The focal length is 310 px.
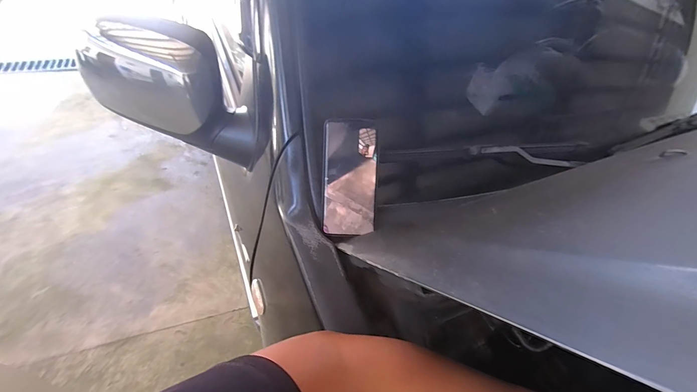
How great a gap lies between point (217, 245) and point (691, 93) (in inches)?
88.01

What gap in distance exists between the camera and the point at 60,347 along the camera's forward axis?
1.266 meters

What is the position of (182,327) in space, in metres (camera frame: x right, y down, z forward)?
(-0.745, 0.588, 1.393)

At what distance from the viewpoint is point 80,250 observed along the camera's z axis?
151.6cm

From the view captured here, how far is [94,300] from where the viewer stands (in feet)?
4.586

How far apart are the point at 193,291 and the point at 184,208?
0.523 meters

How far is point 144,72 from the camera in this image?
0.564 m

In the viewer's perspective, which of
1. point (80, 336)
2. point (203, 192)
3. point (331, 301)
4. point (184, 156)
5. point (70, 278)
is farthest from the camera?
point (184, 156)

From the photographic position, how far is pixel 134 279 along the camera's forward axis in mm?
1483

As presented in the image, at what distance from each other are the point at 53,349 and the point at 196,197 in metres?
0.882

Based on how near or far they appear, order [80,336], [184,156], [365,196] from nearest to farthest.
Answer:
[365,196] < [80,336] < [184,156]

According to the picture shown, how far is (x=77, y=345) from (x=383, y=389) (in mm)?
1576

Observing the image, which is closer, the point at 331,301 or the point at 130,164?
the point at 331,301

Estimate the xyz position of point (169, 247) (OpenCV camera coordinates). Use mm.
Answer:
(-924, 268, 1607)

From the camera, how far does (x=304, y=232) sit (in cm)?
43.7

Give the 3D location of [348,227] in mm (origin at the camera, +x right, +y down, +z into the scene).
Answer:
(0, 45, 442)

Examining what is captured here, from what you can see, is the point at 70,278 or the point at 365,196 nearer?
the point at 365,196

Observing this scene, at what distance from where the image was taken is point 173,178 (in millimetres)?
1871

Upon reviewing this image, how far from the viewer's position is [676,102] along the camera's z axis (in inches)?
53.40

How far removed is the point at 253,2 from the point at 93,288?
5.110 feet

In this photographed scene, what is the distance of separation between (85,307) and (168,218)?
52.6cm

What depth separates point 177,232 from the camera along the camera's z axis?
65.59 inches

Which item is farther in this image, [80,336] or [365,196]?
[80,336]
